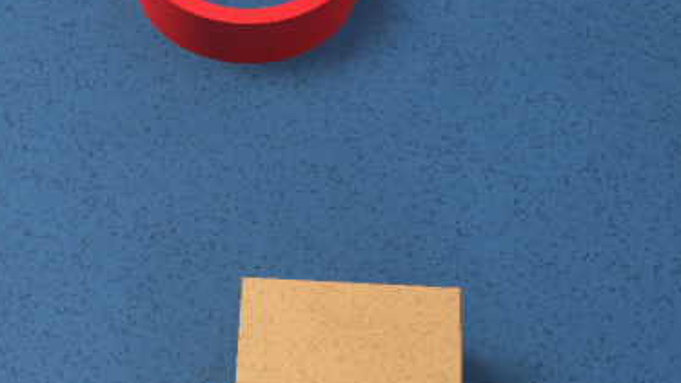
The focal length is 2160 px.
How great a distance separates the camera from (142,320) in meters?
0.780

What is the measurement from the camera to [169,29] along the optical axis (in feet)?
2.807

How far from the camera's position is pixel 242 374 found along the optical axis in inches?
28.47

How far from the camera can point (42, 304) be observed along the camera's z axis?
2.565 feet

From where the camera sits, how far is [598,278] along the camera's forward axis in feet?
2.625

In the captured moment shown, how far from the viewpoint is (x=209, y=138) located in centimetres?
83.1
